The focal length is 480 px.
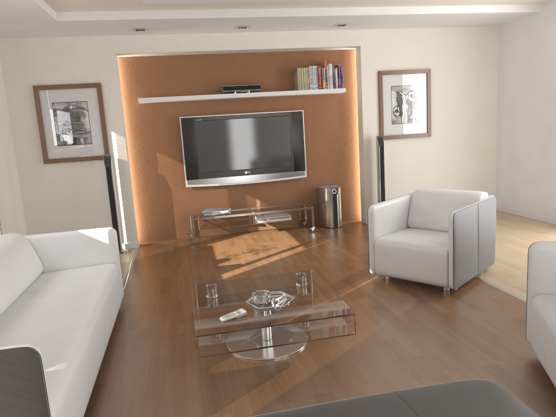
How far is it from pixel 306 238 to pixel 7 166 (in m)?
3.46

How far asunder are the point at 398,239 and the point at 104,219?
3.61 metres

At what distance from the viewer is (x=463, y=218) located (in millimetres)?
3694

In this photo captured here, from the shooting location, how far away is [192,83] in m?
6.04

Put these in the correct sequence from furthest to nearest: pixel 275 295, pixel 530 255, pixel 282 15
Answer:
pixel 282 15
pixel 275 295
pixel 530 255

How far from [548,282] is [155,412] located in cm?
219

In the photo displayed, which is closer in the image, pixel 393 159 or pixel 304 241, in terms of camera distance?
pixel 304 241

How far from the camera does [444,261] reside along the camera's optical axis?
3.68m

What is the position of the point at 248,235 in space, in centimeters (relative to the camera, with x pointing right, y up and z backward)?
(-38, -35, -624)

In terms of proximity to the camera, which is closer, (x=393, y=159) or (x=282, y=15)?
(x=282, y=15)

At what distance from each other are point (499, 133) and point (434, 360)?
15.9ft

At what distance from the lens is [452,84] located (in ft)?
21.2

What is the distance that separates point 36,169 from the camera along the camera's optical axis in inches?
220

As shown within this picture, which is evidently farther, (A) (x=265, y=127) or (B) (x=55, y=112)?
(A) (x=265, y=127)

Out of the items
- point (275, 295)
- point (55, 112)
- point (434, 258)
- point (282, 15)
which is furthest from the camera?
point (55, 112)

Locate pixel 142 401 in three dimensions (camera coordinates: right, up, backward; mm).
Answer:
(-709, -1010, -2519)

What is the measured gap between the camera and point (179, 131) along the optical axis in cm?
610

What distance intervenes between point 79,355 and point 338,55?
17.0ft

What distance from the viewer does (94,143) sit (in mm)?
5672

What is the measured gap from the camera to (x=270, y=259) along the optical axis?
5057mm

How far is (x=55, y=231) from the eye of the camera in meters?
5.74

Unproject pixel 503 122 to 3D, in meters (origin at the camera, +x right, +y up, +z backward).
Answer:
(3.07, 1.16, -6.56)

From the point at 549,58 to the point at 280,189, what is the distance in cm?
359
